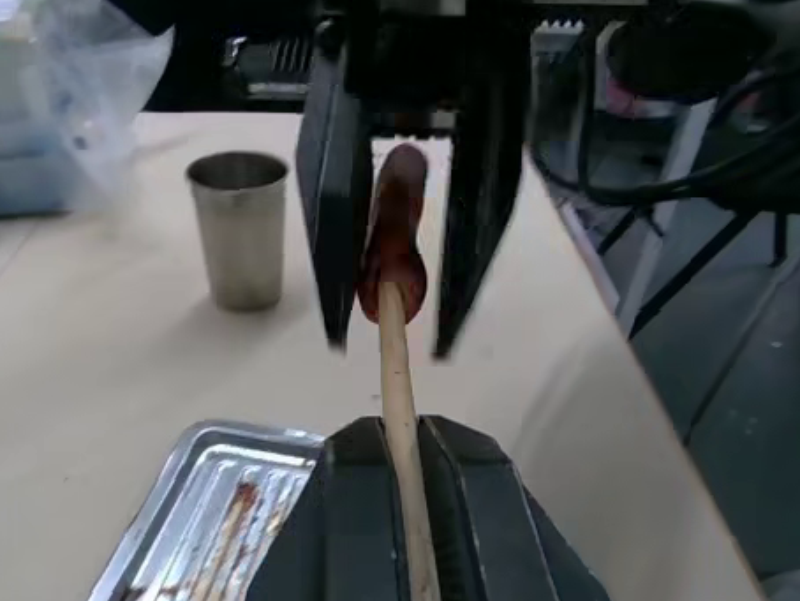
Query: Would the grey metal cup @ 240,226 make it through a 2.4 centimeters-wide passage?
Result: no
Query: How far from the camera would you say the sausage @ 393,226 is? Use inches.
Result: 5.6 inches
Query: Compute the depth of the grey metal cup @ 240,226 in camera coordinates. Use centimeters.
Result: 40.5 centimeters
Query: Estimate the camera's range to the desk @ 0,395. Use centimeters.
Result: 37.7 centimeters
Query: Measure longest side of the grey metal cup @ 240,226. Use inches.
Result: 3.9 inches
